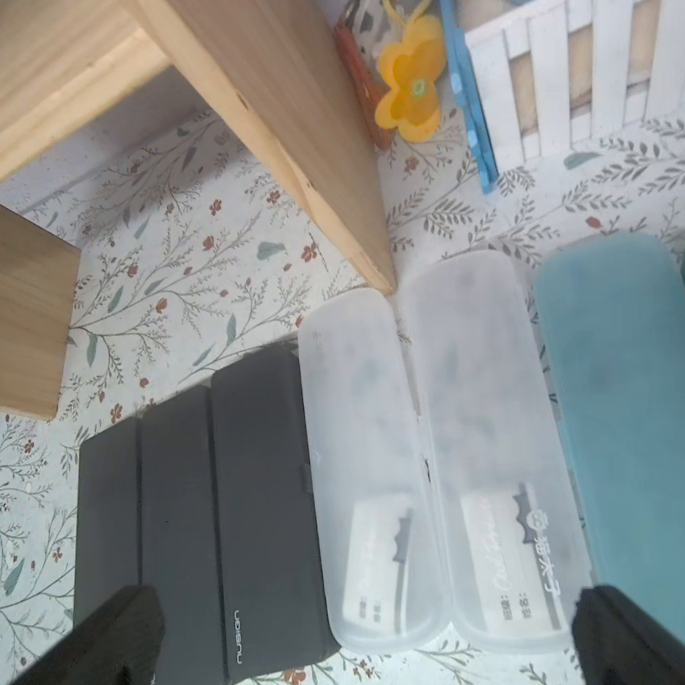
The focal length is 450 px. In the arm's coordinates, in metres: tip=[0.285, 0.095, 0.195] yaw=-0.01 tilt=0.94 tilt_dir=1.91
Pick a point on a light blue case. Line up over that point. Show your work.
Light blue case: pixel (683, 545)
Going straight down, the gripper lands at: (510, 583)
Error right in the image ≈ 0.084 m
Error up in the image ≈ 0.018 m
Image right, in the arm's axes = (cos(yaw), sin(yaw)) = (cos(-0.01), sin(-0.01)) = (1.000, -0.010)
Image up, in the arm's axes = (-sin(yaw), cos(yaw)) = (0.010, 1.000)
Move = error right * image right + error up * image up = 0.084 * (1.000, -0.010) + 0.018 * (0.010, 1.000) = (0.084, 0.017) m
Target = tip + move = (0.285, 0.095) + (0.084, 0.017) = (0.369, 0.112) m
Distance to move = sqrt(0.084^2 + 0.017^2) = 0.086 m
Lined up before moving (within 0.02 m)? 0.086 >= 0.02, so no
